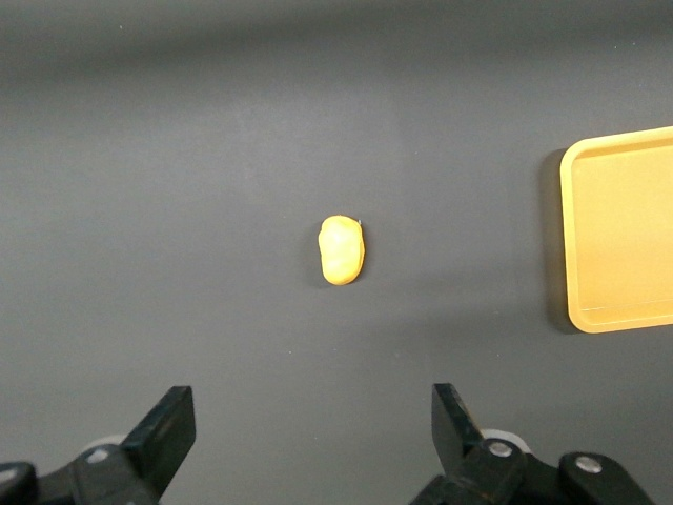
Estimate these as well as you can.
In the real world, how long is the item seen at (342, 249), in centimeters? Number only.
9.5

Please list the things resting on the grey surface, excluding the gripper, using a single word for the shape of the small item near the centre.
Oval

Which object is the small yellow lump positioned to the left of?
The small yellow lump is to the left of the yellow tray.

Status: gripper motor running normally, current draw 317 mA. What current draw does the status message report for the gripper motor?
317 mA

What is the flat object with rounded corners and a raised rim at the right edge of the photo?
A yellow tray

